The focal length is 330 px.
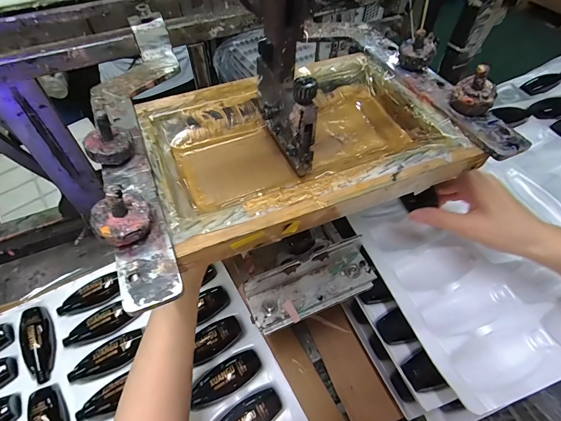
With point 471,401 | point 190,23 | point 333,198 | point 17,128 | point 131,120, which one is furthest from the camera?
point 17,128

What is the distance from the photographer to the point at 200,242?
0.20 metres

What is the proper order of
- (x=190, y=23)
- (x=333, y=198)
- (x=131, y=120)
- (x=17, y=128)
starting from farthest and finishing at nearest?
(x=17, y=128) → (x=190, y=23) → (x=131, y=120) → (x=333, y=198)

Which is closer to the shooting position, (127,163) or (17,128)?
(127,163)

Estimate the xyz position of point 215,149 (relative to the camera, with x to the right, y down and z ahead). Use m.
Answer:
(-0.058, -0.054, 0.283)

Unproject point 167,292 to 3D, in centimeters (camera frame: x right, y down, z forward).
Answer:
(-6.1, 4.4, 17.3)

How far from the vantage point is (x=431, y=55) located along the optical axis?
292mm

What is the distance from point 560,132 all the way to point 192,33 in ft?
2.00

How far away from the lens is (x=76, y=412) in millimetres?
392

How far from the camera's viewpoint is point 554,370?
0.31m

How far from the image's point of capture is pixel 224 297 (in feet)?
1.50

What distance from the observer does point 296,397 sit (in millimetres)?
412

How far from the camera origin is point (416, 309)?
13.43 inches

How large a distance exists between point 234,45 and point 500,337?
155.7cm

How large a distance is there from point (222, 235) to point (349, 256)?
8.37 inches

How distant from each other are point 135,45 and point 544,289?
1.665ft

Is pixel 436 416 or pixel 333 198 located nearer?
pixel 333 198

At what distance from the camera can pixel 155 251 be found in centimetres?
18.8

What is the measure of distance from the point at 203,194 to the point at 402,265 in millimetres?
247

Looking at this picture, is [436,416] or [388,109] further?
[436,416]

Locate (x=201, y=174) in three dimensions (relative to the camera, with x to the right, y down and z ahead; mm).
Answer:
(-65, -29, 263)

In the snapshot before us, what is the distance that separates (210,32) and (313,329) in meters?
0.40

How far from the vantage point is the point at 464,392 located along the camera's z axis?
29.1cm
